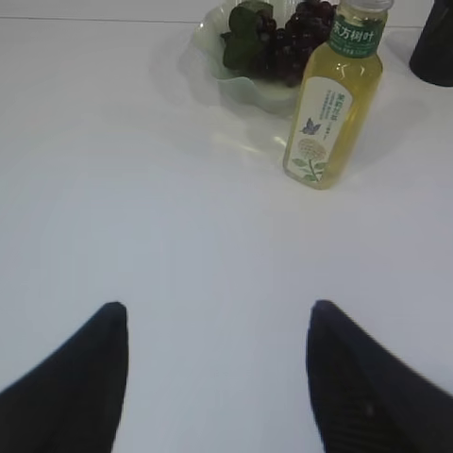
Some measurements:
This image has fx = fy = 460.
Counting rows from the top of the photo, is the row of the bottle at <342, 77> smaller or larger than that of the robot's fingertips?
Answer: The row number is smaller for the bottle at <342, 77>.
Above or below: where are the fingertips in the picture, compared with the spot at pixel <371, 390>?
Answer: The fingertips appear above the spot at pixel <371, 390> in the picture.
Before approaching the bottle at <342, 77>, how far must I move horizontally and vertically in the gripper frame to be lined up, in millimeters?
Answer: The alignment correction needed for the bottle at <342, 77> in the gripper frame is 103mm right and 38mm up.
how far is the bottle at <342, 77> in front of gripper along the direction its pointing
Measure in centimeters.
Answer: In the gripper's forward direction, the gap from the tips to the bottle at <342, 77> measures 28.8cm.
